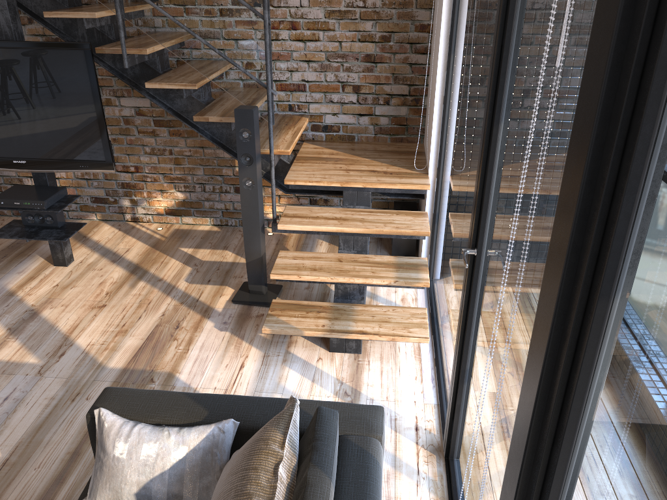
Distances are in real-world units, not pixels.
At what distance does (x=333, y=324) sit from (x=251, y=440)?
146 centimetres

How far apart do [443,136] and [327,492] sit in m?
2.44

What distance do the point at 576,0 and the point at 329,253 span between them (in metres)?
2.43

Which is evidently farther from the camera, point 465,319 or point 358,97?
point 358,97

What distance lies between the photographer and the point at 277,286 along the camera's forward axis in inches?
149

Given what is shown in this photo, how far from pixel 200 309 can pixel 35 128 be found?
4.81ft

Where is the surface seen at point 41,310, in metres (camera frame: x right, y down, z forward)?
(-1.80, 0.32, 3.55)

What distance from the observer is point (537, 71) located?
1.38 meters

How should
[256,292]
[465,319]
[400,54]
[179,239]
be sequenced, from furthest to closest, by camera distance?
[179,239]
[400,54]
[256,292]
[465,319]

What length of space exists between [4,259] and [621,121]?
436cm

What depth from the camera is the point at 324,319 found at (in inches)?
124

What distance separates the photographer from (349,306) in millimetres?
3260

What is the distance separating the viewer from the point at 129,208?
4705mm

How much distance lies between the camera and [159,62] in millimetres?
3629

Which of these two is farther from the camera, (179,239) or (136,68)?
(179,239)

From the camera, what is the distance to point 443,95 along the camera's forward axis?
11.1 feet

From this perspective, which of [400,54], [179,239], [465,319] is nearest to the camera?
[465,319]

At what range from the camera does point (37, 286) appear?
3.82m

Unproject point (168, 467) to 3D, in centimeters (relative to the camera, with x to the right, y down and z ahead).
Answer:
(-50, 64, 176)

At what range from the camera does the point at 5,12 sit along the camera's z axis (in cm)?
331

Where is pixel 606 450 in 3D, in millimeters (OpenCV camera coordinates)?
(407, 286, 860)

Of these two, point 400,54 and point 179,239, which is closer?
point 400,54

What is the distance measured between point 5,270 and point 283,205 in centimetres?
203
